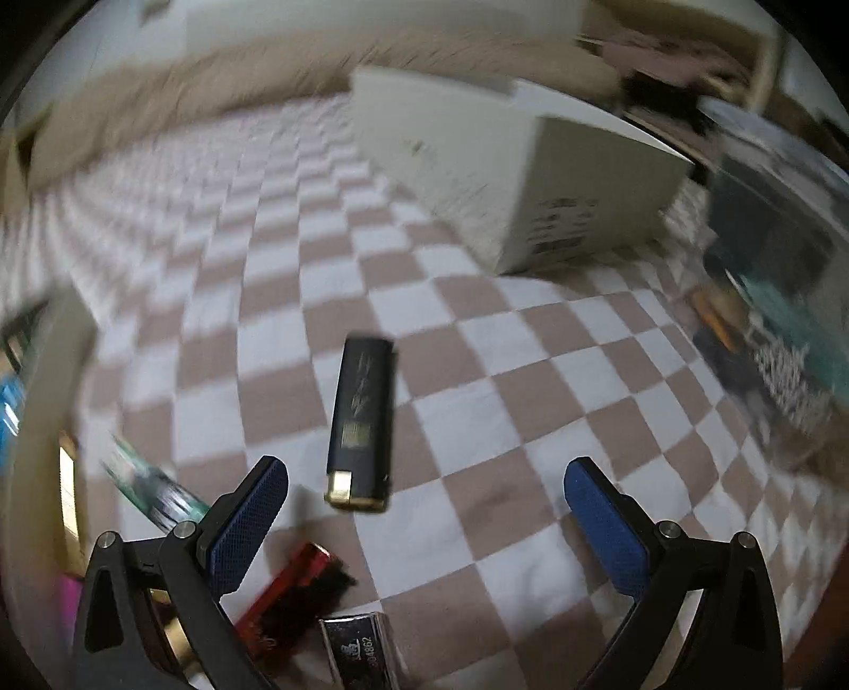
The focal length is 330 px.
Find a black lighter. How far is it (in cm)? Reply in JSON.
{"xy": [361, 432], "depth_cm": 12.6}
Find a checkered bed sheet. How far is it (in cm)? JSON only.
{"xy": [225, 250], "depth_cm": 20.1}
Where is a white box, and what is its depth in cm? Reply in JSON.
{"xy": [537, 178], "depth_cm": 15.6}
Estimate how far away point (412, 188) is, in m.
0.259
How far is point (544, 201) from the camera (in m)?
0.173
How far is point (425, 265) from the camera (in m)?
0.207
